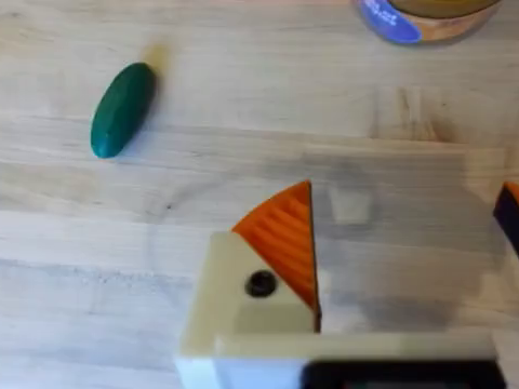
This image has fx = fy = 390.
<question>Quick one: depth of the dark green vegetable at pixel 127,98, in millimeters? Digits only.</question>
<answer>350</answer>
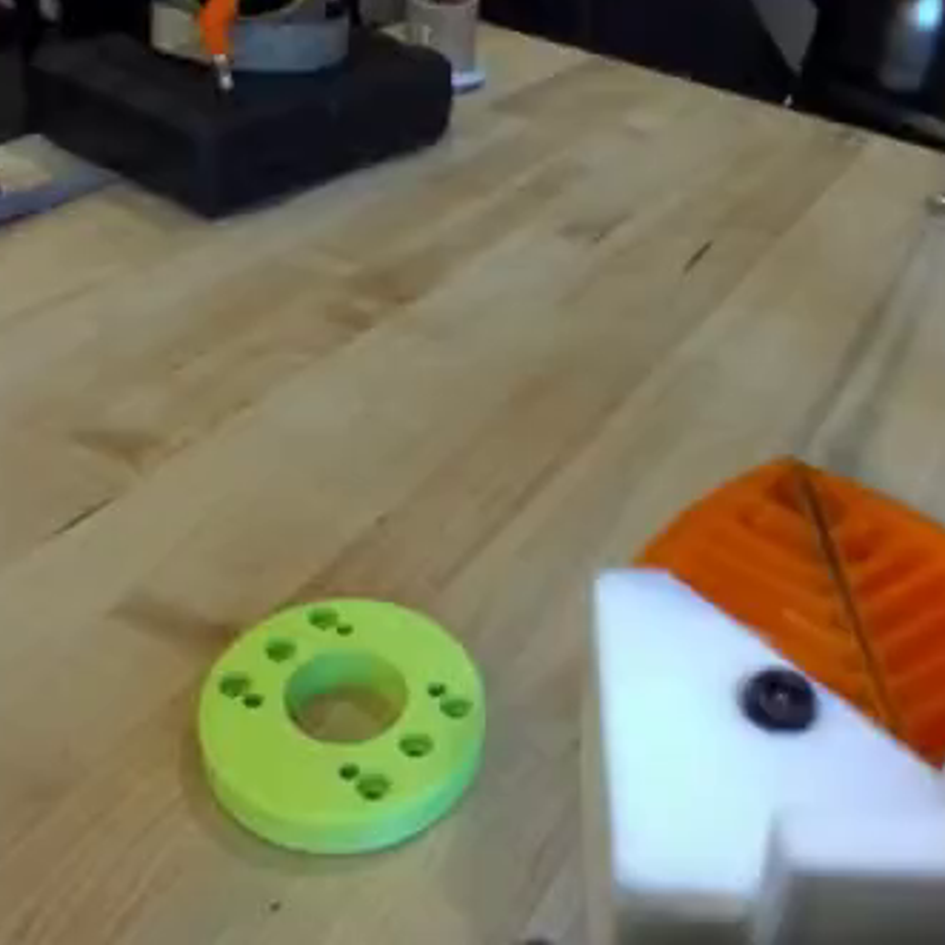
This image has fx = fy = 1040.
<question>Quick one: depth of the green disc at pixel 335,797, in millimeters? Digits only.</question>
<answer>298</answer>
